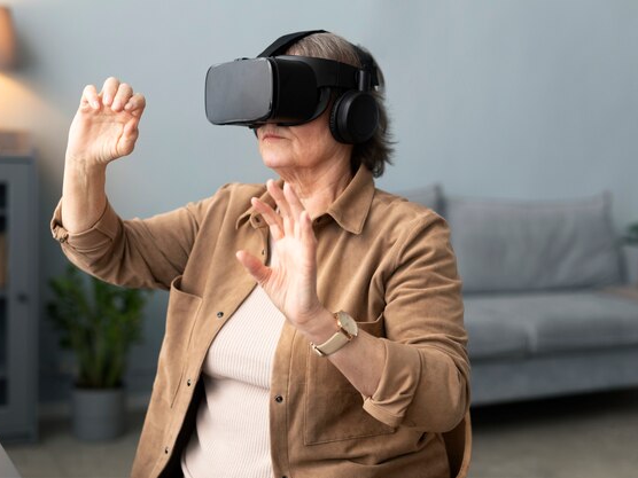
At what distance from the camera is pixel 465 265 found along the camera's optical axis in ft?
13.0

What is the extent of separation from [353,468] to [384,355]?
0.24 meters

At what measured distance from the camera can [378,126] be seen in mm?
1534

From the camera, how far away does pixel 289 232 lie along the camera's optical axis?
113cm

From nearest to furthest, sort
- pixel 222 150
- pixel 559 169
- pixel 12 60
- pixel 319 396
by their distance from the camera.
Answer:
1. pixel 319 396
2. pixel 12 60
3. pixel 222 150
4. pixel 559 169

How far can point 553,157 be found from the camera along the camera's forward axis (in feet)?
14.6

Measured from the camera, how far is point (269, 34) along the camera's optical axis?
3.71 meters

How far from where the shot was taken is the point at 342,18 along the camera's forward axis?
3.84 meters

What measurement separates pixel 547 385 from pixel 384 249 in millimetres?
2364

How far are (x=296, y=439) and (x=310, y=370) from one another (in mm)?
102

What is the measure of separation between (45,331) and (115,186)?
64 centimetres

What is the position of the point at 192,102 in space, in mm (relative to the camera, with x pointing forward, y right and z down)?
(3617, -516, -555)

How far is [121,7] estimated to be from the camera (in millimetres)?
3476

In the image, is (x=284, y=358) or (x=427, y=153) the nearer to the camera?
(x=284, y=358)

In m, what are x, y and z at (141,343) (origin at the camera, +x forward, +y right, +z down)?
(3.58, -0.71, 0.42)

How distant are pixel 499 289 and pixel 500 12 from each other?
1311mm

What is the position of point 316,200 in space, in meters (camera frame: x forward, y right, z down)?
(1.49, 0.00, -0.07)

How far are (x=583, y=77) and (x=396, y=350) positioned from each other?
3645 mm

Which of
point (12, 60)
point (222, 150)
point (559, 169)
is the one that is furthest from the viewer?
point (559, 169)

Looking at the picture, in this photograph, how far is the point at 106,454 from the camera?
10.2 feet

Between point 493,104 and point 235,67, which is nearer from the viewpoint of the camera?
point 235,67

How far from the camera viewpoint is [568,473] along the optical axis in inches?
120

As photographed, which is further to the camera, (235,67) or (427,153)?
(427,153)
